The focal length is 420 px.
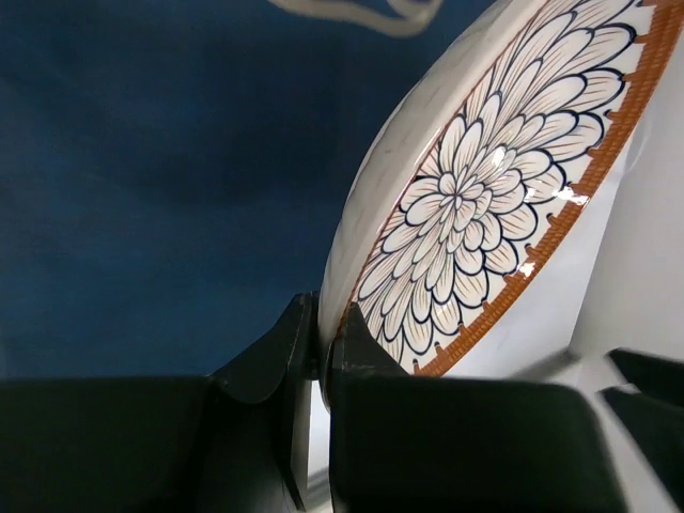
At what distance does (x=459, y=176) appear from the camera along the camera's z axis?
18.6 cm

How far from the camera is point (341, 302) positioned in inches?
4.29

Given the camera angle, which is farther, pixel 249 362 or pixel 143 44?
pixel 143 44

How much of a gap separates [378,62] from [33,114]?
0.213 metres

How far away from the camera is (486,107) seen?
0.550ft

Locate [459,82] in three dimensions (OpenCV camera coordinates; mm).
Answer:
(25, -37, 88)

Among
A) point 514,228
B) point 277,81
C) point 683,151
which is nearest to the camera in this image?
point 514,228

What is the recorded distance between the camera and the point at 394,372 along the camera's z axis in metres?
0.081

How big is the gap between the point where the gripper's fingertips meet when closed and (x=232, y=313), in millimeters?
163

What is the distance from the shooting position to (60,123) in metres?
0.201

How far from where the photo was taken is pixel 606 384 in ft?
2.473

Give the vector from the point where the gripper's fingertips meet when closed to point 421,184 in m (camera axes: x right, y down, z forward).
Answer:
(0.038, -0.047, 0.019)

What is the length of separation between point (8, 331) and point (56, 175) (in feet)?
0.282

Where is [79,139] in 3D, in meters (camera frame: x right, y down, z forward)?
(-0.131, -0.061, 0.208)

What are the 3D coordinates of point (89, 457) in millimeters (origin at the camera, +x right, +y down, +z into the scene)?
(-18, 14, 30)

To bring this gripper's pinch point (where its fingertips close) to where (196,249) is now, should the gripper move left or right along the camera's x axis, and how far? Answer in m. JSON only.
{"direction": "left", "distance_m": 0.086}

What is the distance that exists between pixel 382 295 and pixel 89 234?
0.160 metres

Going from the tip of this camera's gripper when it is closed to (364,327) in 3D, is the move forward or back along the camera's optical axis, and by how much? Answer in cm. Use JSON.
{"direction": "back", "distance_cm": 3.7}

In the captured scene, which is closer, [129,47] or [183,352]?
[129,47]

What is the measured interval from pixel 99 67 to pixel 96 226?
0.080 meters

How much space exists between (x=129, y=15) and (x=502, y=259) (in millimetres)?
232

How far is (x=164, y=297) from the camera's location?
0.858 feet

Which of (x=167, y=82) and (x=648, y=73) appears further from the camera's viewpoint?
(x=167, y=82)

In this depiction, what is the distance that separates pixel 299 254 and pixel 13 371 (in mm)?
182

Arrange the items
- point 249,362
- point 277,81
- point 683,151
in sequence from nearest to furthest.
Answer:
point 249,362 < point 277,81 < point 683,151

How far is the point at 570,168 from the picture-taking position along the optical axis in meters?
0.219

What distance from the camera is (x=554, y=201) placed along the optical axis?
0.229 metres
